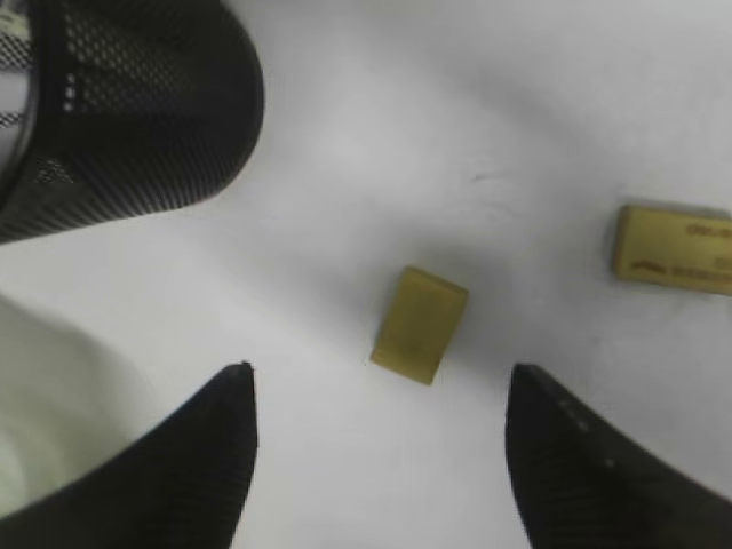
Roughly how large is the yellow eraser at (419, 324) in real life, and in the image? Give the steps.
Actual size ≈ 3.5 cm
Endpoints: (400, 373), (439, 278)
Size in the image = √((439 - 400)² + (373 - 278)²) = 103 px
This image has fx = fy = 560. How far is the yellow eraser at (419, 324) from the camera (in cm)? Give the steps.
Depth = focal length · actual size / size in the image = 560 · 3.5 / 103 = 19.0 cm
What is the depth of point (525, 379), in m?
0.108
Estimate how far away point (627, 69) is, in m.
0.166
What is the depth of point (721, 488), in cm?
18.3
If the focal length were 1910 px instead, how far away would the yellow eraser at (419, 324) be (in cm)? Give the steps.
Depth = focal length · actual size / size in the image = 1910 · 3.5 / 103 = 64.9 cm
